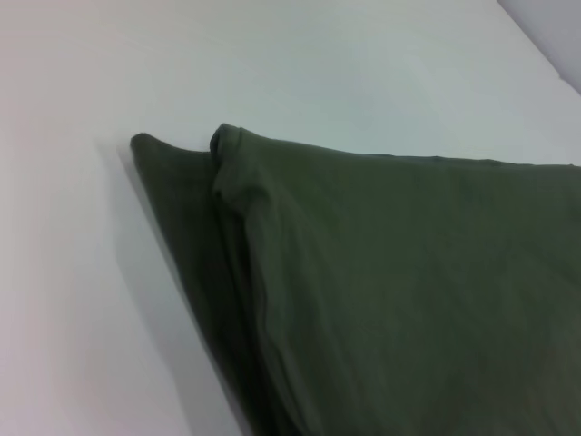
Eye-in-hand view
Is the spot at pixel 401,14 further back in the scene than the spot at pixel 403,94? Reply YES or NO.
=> YES
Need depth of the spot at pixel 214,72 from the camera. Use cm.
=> 35.4
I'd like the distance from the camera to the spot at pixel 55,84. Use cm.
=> 27.1
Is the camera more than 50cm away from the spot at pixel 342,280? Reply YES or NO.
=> NO
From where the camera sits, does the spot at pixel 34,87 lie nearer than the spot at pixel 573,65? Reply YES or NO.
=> YES
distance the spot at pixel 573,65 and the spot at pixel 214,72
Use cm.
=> 75.1
